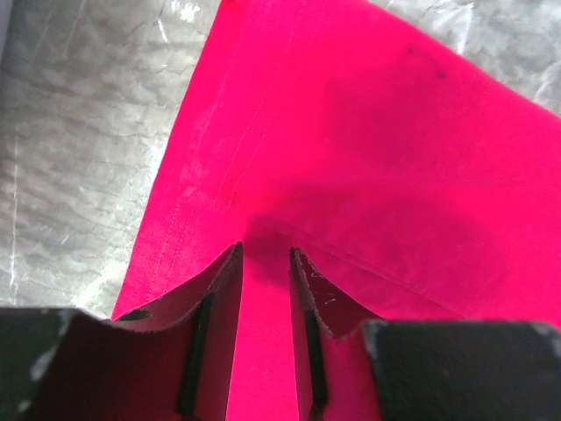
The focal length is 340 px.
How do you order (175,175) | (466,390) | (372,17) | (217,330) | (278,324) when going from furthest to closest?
(278,324) > (175,175) > (372,17) > (217,330) > (466,390)

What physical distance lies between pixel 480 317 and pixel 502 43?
0.12m

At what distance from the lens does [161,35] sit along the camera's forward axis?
0.13 metres

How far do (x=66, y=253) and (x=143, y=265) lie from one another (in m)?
0.04

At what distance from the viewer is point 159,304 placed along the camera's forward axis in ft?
0.28

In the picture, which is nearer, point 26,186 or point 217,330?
point 217,330

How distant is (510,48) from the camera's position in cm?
12.2

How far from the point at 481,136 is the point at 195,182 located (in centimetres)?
11.8

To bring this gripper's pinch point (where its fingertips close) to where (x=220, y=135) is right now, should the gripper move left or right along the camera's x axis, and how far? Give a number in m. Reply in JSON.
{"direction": "left", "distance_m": 0.018}

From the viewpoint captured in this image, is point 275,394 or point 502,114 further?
point 275,394

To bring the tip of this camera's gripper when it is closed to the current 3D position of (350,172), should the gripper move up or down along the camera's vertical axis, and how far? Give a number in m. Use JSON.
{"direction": "up", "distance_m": 0.034}

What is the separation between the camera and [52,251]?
17.0cm

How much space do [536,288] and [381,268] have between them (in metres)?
0.07

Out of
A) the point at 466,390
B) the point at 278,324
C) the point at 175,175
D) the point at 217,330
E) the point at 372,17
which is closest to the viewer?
the point at 466,390

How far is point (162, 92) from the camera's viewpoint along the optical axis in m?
0.14

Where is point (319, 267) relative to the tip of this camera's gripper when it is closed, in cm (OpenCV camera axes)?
(2.5, 0.8, 1.1)

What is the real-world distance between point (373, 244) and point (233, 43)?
3.95 inches

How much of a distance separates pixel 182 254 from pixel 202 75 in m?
0.08

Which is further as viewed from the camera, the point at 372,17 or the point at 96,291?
the point at 96,291

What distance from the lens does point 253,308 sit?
17.2cm

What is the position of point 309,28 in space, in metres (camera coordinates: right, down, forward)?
(0.011, -0.066, 0.122)

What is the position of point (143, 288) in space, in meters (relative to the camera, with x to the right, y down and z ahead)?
(-0.069, 0.038, 0.173)

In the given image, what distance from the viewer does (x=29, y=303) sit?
18.4cm

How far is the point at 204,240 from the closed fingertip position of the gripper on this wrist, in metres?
0.03

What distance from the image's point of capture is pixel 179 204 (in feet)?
0.51

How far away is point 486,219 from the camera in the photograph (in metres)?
0.14

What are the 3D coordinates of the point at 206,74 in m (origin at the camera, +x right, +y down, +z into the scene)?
(-0.028, -0.054, 0.133)
